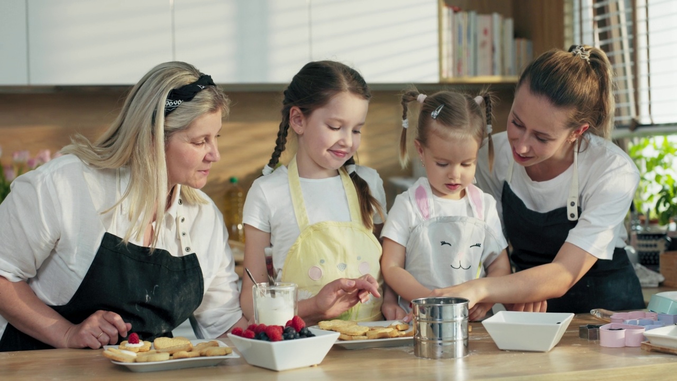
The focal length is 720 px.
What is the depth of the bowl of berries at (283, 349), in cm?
121.5
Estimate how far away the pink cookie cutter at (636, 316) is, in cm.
148.0
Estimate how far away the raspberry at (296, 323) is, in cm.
125.3
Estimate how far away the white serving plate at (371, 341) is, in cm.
138.0
